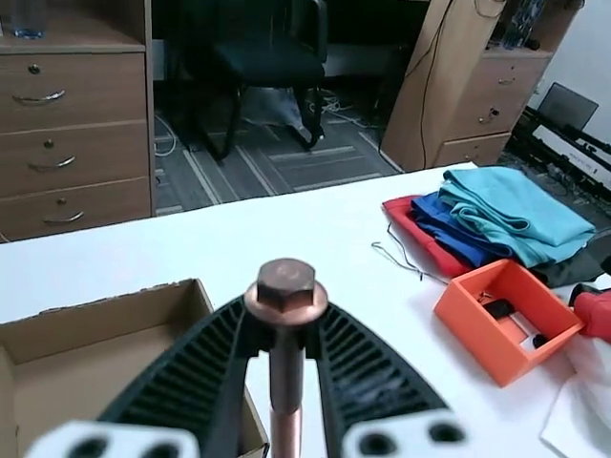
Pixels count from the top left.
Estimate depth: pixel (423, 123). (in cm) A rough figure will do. 180 centimeters
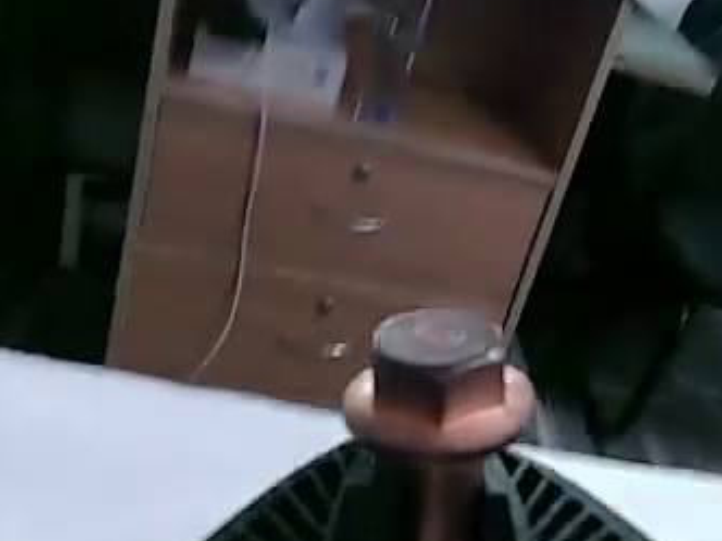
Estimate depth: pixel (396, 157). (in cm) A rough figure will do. 119 centimeters
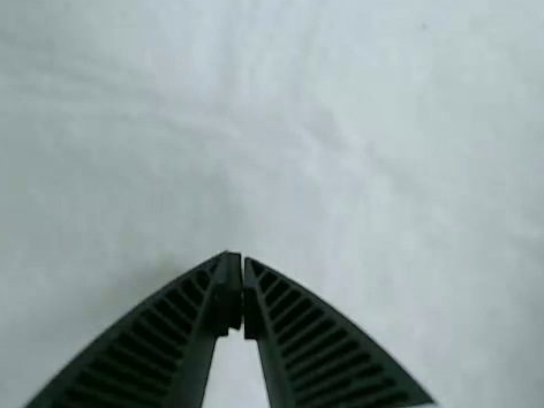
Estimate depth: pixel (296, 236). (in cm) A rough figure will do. 14 centimeters
